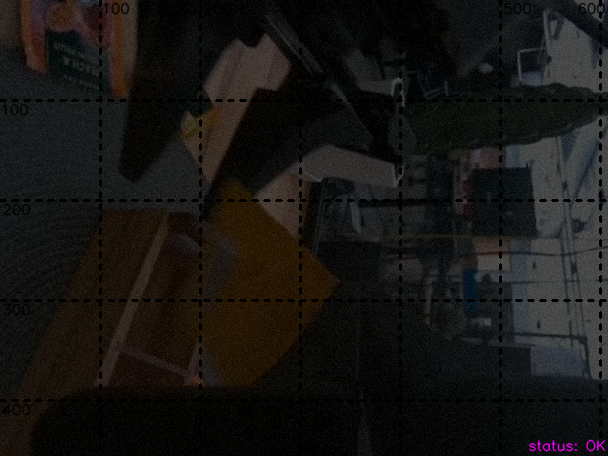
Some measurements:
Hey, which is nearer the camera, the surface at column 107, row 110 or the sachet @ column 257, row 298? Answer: The sachet @ column 257, row 298, by the look of it.
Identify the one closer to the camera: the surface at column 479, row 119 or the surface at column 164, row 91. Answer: The surface at column 164, row 91 is nearer.
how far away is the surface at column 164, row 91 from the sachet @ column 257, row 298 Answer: It's about 7.5 centimetres.
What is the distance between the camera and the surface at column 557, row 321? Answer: 317.6 centimetres or so.
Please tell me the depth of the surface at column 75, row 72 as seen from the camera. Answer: Roughly 24.3 centimetres.
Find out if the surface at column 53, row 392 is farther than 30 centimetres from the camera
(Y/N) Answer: N.
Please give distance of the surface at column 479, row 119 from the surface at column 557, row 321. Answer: roughly 338.2 centimetres
